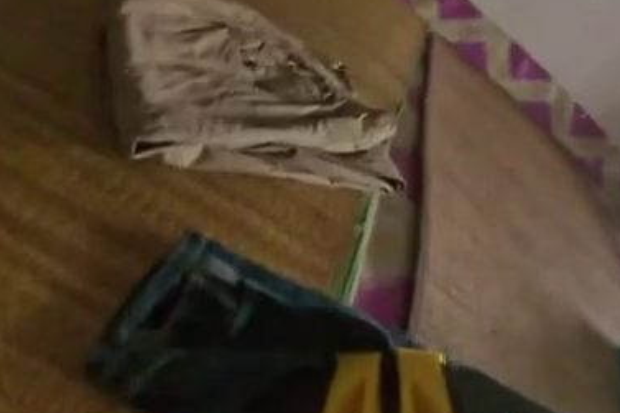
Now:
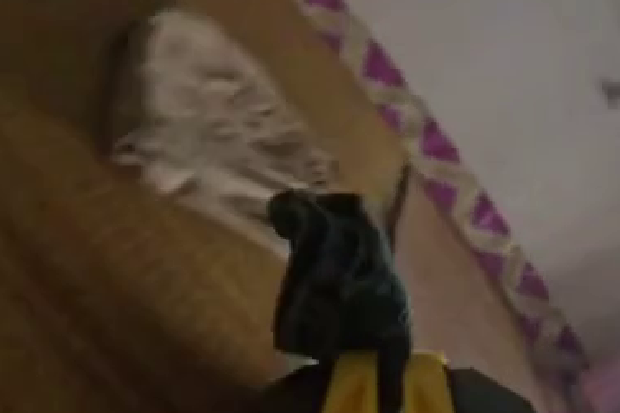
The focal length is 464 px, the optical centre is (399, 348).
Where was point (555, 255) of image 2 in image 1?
[602, 92]
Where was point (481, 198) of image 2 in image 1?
[513, 48]
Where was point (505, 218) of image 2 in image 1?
[542, 63]
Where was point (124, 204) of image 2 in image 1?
[153, 193]
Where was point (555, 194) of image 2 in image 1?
[588, 32]
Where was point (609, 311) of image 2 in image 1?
out of view
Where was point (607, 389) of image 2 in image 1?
out of view
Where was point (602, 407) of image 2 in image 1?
out of view
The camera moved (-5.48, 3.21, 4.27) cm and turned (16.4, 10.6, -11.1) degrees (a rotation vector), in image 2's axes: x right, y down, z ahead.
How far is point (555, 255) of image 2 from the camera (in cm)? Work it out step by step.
Match in image 1: (602, 92)
Lens distortion: too large to triangulate
Depth ≈ 216.2 cm
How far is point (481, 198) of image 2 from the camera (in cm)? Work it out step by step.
Match in image 1: (513, 48)
Lens distortion: too large to triangulate
Depth ≈ 202.6 cm
